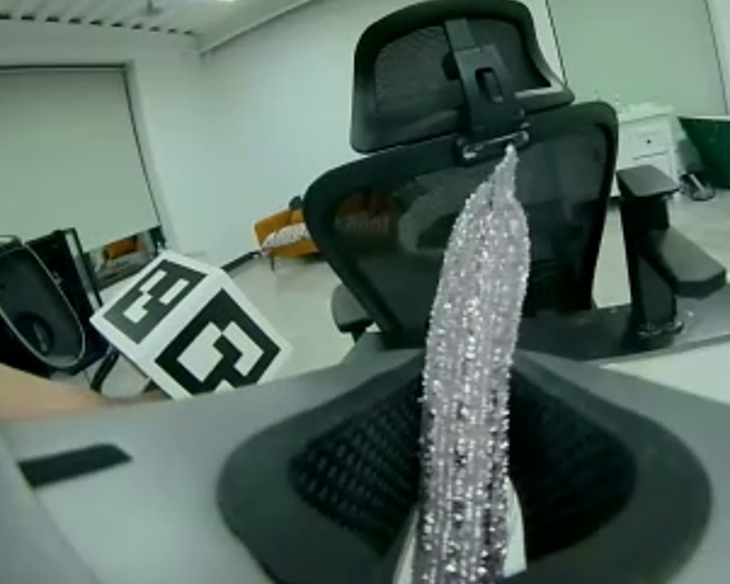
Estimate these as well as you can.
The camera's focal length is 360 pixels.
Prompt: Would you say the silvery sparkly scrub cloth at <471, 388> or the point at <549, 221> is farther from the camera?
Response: point at <549, 221>

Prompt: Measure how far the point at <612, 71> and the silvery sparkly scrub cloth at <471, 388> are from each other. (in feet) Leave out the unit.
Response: 12.0

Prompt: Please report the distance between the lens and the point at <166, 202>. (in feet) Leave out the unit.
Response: 13.0

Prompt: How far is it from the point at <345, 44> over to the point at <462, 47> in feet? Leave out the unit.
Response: 11.7

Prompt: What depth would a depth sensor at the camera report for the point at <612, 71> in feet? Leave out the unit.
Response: 7.7

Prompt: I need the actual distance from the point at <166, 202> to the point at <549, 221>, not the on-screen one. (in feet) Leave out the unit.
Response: 14.1

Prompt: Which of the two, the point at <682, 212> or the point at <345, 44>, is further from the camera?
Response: point at <345, 44>

